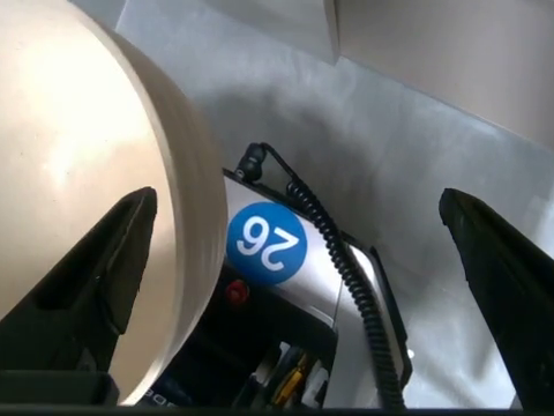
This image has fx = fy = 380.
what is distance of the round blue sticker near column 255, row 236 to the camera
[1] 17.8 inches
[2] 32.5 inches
1
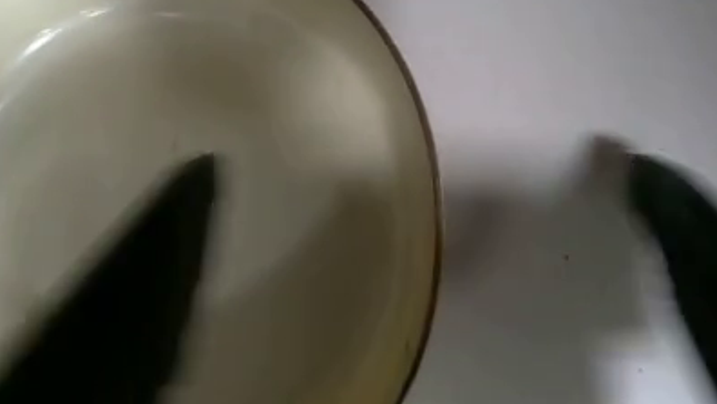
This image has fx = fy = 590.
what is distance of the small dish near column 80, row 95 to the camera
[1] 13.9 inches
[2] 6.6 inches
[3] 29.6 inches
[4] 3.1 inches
2
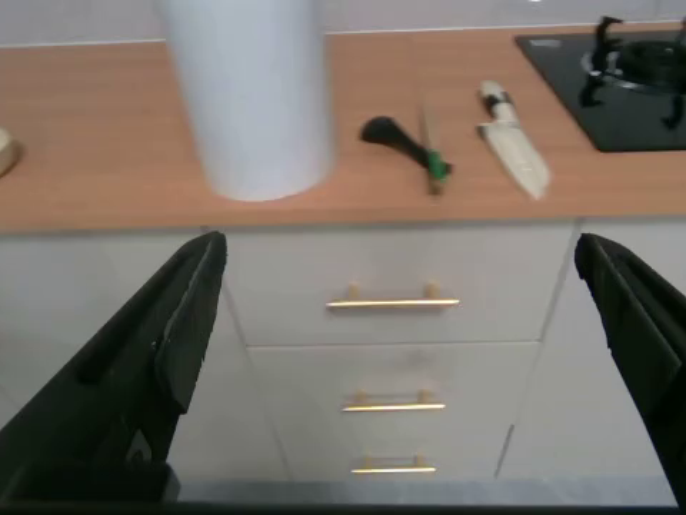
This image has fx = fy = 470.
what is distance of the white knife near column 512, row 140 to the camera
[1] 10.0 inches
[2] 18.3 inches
2
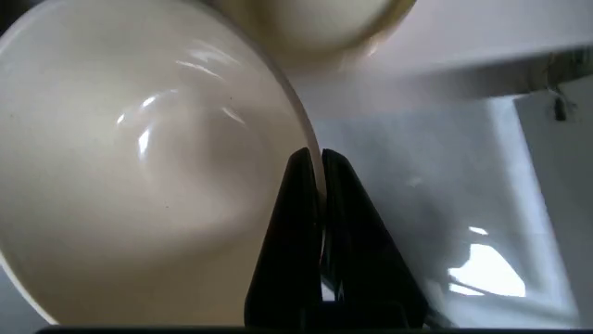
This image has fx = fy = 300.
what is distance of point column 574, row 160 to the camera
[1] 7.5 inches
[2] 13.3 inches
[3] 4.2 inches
2
